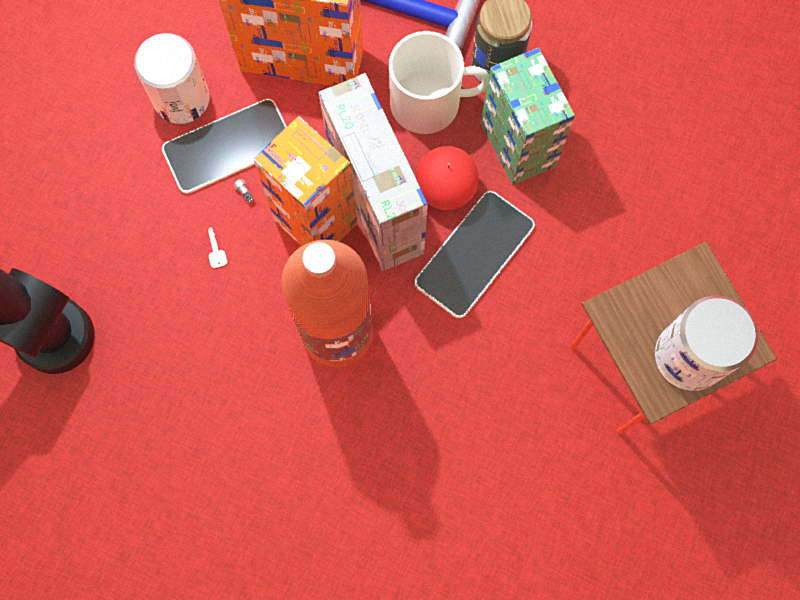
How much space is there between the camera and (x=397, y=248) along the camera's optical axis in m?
1.264

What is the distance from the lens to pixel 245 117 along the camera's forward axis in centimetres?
137.3

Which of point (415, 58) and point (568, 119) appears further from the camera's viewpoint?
point (415, 58)

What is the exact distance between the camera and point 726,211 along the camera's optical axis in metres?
1.349

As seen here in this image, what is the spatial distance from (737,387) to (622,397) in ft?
0.464

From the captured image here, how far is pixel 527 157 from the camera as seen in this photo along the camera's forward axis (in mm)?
1280

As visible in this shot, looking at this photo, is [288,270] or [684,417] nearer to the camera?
[288,270]

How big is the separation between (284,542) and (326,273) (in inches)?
15.42

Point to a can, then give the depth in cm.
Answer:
(706, 343), 99.3 cm

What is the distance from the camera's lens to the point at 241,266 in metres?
1.329

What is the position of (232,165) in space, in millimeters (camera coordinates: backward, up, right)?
(-1356, 172, -215)

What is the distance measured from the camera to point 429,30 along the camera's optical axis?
4.643 feet

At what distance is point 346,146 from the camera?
1.174 meters

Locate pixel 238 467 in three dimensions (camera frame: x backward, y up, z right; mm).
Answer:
(-1264, -200, -193)

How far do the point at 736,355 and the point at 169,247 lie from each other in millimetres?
708

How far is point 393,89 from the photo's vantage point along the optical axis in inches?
51.47

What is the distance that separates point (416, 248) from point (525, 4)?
32.3cm

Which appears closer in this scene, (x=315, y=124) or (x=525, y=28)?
(x=525, y=28)
